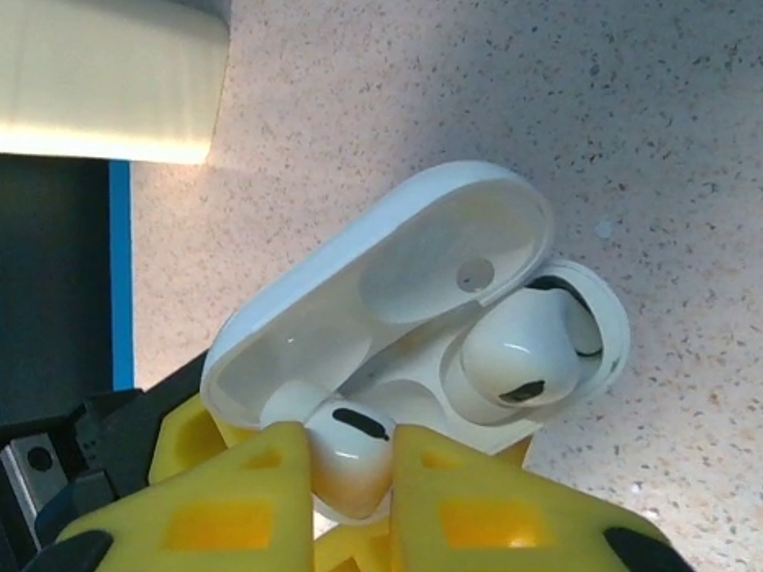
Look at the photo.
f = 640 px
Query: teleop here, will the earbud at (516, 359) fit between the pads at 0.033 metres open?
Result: Yes
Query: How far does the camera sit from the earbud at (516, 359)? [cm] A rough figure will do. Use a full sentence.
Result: From the viewpoint of this photo, the earbud at (516, 359) is 9 centimetres away.
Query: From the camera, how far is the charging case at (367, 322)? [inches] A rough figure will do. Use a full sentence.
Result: Seen from the camera, the charging case at (367, 322) lies at a depth of 4 inches.
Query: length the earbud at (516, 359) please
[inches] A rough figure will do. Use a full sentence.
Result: The longest measurement of the earbud at (516, 359) is around 1 inch.
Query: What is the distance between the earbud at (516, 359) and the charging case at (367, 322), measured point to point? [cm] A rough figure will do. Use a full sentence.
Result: From the earbud at (516, 359) to the charging case at (367, 322) it is 2 centimetres.
